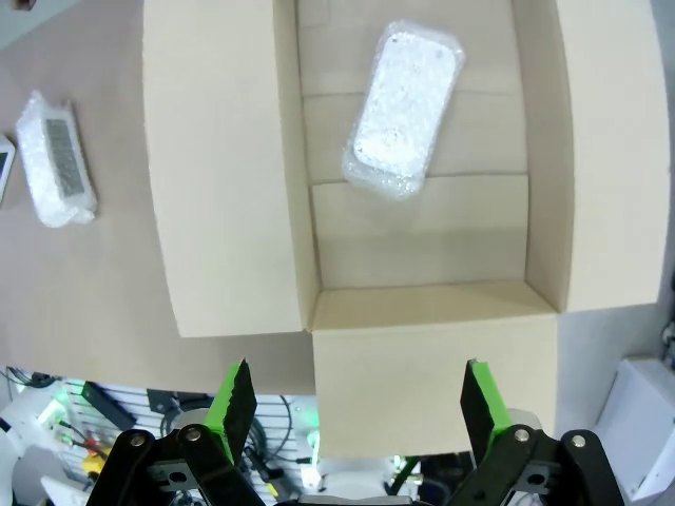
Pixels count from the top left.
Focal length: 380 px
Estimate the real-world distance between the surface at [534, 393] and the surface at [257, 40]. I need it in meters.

0.418 m

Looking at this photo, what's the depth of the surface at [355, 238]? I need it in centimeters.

42.7 cm

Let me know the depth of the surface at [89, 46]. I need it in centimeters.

38.5 cm

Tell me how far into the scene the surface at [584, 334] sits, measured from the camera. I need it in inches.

55.0 in

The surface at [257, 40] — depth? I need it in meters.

0.277 m

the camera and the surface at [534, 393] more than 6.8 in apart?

Yes

